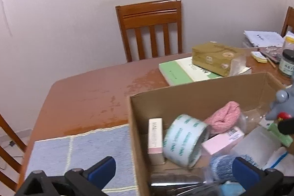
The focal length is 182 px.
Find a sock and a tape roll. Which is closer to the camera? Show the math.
Sock: at (223, 117), depth ≈ 30.5 cm
Tape roll: at (184, 140), depth ≈ 26.4 cm
Depths: 26.4 < 30.5
Closer to the camera: tape roll
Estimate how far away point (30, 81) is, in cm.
103.8
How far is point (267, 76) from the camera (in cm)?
34.4
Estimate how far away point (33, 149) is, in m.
0.35
